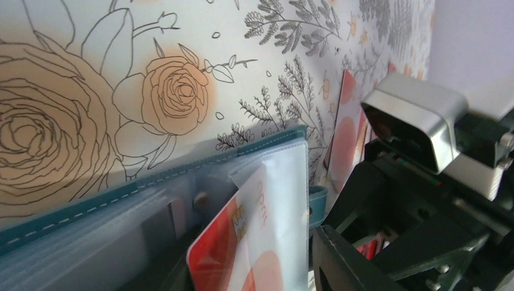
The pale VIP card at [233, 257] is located 1.3 centimeters from the end effector's fingertips.
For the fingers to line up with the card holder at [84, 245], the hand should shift 4.6 centimeters left.
